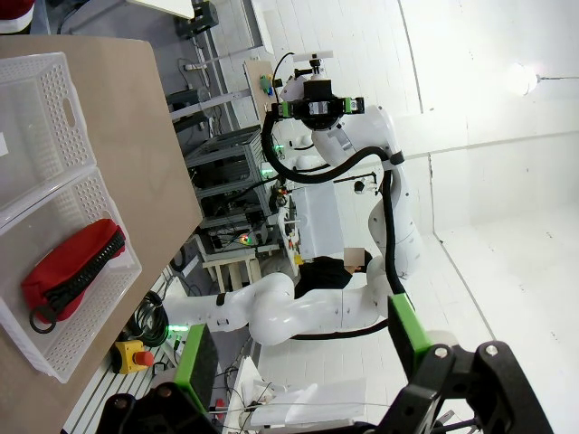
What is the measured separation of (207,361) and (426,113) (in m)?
4.087

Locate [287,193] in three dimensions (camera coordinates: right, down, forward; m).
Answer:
(-0.029, -0.241, 2.860)

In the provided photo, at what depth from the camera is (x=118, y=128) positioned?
66.4 centimetres

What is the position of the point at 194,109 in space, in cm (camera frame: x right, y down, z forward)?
(-67.0, -78.4, 215.4)

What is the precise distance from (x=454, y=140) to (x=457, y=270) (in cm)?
161.5

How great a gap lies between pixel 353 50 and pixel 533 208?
10.961ft

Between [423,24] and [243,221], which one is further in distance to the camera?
[423,24]

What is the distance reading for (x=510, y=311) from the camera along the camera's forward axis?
8.125 feet

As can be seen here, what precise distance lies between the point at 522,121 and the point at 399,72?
1814mm

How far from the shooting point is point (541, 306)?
7.678ft

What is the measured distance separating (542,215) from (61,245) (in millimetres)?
5079

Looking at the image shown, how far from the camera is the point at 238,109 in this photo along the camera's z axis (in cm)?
394.8

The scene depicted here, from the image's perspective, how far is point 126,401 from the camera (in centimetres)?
9.0

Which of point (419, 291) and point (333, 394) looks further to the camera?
point (419, 291)

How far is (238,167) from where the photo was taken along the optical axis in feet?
8.857

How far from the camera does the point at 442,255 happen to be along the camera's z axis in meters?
3.684

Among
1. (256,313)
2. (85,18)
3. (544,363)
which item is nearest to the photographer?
(256,313)

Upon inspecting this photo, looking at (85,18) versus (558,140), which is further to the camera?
(558,140)

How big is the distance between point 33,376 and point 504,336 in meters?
3.012

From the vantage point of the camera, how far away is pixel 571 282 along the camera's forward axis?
7.884ft

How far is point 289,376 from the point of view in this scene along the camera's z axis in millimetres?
2671

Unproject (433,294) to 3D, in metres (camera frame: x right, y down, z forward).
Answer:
(1.475, 0.749, 3.117)

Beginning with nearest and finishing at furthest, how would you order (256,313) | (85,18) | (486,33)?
(256,313) → (85,18) → (486,33)
